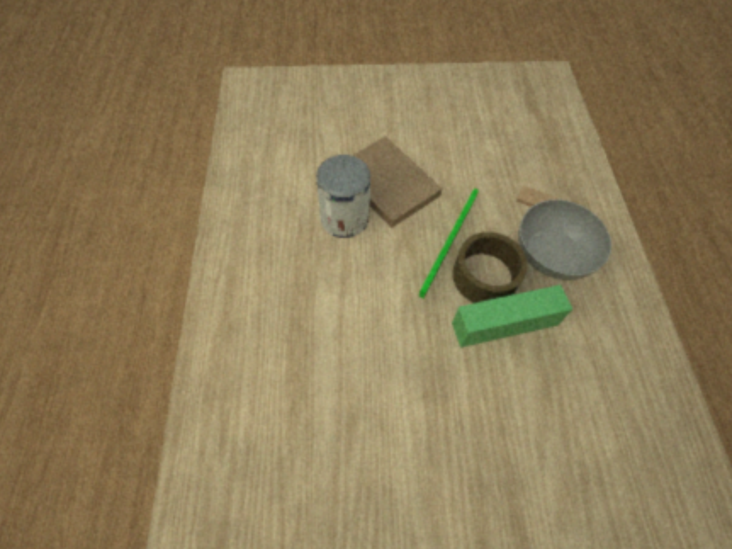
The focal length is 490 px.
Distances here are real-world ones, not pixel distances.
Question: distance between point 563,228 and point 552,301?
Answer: 6.3 inches

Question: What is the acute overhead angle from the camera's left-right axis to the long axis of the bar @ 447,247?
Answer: 62 deg

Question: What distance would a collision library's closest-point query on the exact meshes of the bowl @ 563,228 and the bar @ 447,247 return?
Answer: 3.1 inches

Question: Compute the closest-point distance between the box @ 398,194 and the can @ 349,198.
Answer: 0.4 inches

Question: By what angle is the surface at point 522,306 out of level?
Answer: 0 deg

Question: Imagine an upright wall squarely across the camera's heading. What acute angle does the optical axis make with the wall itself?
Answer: 28 deg

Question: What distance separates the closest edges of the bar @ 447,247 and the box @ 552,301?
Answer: 2.0 inches

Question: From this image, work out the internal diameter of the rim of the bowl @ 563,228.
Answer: 4.8 inches

